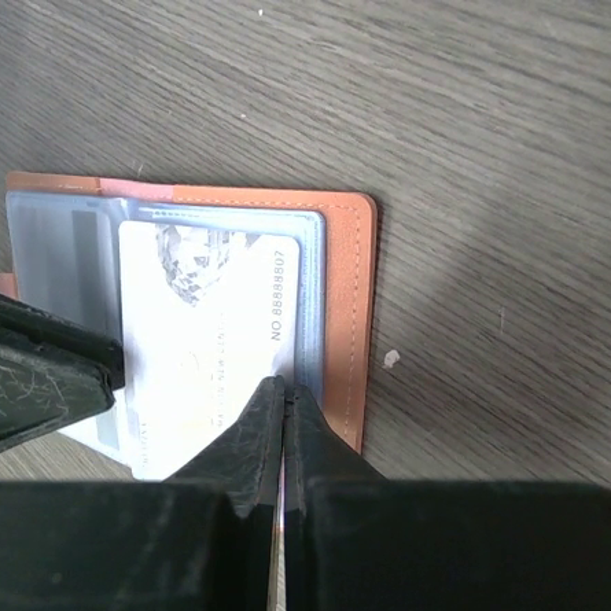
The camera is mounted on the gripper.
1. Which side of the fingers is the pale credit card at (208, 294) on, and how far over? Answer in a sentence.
Relative to the jaws, the side-to-side position of the pale credit card at (208, 294) is 2.2 cm to the left.
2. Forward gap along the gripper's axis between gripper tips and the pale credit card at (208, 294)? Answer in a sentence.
The gripper's remaining advance to be level with the pale credit card at (208, 294) is 2.2 cm.
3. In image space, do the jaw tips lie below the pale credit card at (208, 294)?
Yes.
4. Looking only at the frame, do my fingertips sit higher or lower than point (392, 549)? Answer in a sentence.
The fingertips are higher in the frame.
